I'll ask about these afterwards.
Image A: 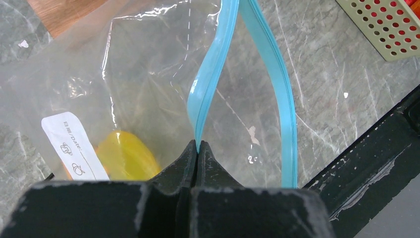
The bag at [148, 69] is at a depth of 321 mm.
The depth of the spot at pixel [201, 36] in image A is 330 mm.
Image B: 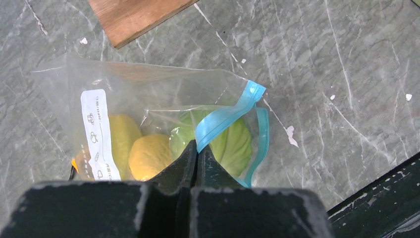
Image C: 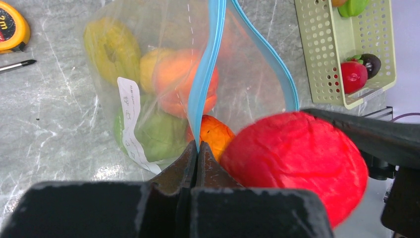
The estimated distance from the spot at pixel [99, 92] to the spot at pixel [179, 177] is 276 mm.
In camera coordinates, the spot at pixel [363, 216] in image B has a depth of 307 mm.
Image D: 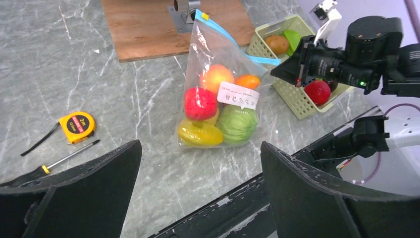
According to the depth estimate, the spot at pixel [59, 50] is 486 mm from the camera.
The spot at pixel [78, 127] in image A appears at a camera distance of 307 mm.
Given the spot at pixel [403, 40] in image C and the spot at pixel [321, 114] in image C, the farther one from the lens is the spot at pixel [403, 40] in image C.
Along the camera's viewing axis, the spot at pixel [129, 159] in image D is 127 mm out.
